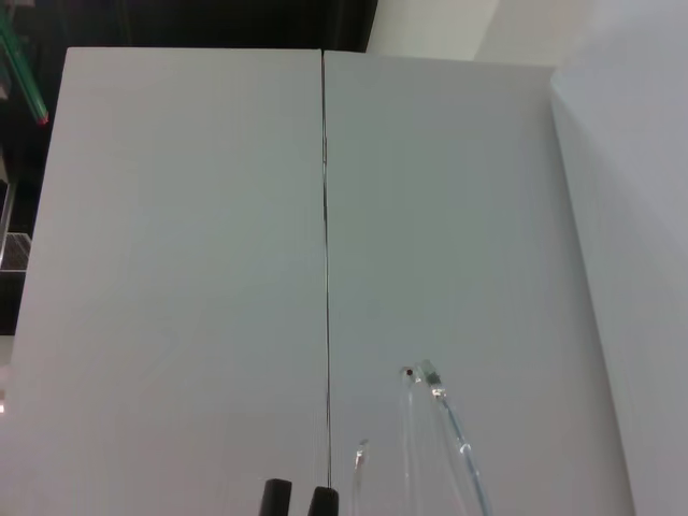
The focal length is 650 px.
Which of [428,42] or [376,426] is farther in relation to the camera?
[428,42]

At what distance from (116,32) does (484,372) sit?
11.219 feet

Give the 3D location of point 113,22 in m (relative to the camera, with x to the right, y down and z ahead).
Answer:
(-1.286, -1.286, 3.555)

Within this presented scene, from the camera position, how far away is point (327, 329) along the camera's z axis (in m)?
0.853

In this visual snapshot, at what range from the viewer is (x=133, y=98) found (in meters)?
0.961

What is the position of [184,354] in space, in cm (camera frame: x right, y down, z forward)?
(-20.7, 11.7, 81.0)

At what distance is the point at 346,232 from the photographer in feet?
3.015

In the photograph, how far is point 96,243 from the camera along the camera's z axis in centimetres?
85.5

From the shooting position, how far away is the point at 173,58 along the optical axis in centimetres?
100.2

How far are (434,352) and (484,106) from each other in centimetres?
43.0

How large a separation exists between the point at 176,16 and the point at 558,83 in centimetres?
297.9

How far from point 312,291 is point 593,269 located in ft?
1.308

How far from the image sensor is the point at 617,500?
815mm

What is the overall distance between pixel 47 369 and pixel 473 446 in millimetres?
523

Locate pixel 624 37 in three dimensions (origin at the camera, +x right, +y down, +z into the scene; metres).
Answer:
(0.368, -0.301, 0.888)

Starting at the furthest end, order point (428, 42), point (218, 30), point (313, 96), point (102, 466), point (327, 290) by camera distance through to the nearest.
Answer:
point (218, 30) > point (428, 42) > point (313, 96) > point (327, 290) > point (102, 466)

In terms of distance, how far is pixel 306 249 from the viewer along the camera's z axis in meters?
0.898

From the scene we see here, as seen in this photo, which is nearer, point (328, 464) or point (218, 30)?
point (328, 464)

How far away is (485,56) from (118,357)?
1165 mm

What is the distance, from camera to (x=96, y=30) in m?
3.598

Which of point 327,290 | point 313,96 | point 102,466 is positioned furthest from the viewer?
point 313,96

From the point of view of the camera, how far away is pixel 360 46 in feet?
10.758

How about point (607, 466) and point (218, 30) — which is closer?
point (607, 466)
